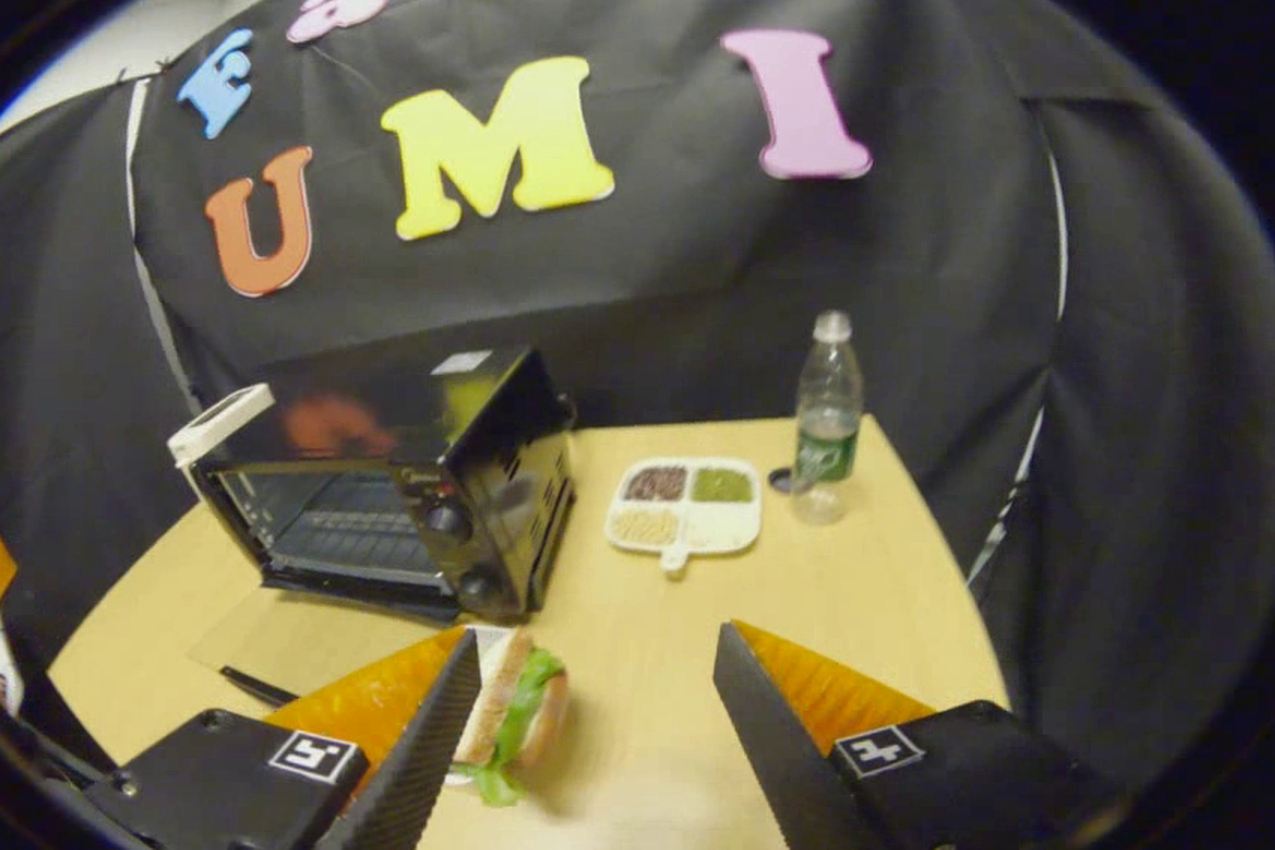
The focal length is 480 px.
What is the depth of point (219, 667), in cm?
35.8
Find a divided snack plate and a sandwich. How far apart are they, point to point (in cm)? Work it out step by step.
Divided snack plate: at (684, 508), depth: about 49.2 cm
Sandwich: at (515, 712), depth: about 21.8 cm
Difference in the image plane: about 16.2 cm
Depth difference = 49.2 - 21.8 = 27.4 cm
Distance = sqrt(difference in the image plane^2 + depth difference^2) = sqrt(16.2^2 + 27.4^2) = 31.8 cm
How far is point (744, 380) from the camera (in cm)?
71.0
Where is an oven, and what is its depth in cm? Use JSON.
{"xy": [407, 495], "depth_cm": 32.4}
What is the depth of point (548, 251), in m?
0.663
